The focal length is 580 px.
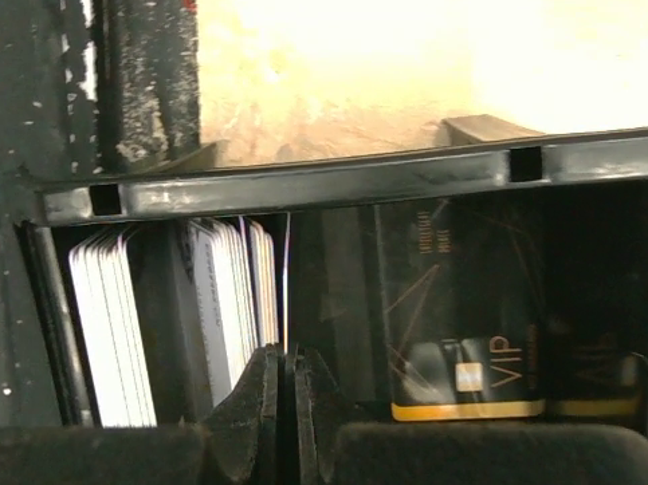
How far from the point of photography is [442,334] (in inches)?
7.68

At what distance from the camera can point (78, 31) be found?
0.189 m

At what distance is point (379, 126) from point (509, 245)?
57mm

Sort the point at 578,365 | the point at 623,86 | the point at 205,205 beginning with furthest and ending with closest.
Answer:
the point at 623,86, the point at 578,365, the point at 205,205

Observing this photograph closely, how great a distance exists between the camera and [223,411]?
9.5 centimetres

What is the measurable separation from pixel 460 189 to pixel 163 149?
0.455 ft

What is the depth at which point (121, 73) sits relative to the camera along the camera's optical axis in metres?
0.212

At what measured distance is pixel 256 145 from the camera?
7.82 inches

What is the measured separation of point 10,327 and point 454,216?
6.72 inches

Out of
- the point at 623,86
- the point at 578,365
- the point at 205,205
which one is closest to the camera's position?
the point at 205,205

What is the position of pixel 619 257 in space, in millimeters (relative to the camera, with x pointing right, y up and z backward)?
(69, -4, -139)

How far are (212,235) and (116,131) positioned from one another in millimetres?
88

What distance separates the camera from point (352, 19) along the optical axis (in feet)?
0.614

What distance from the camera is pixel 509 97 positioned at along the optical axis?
0.191m

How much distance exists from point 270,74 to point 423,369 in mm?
111

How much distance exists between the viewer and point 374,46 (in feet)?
0.619

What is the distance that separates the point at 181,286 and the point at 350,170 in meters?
0.070

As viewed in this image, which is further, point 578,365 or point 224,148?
point 224,148

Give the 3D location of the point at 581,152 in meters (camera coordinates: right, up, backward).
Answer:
(0.049, 0.017, -0.112)

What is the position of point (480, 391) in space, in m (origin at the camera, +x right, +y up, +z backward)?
(0.052, -0.050, -0.197)

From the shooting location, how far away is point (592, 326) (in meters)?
0.158

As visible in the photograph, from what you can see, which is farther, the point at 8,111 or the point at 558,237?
the point at 8,111

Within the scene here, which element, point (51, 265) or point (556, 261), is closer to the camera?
point (51, 265)
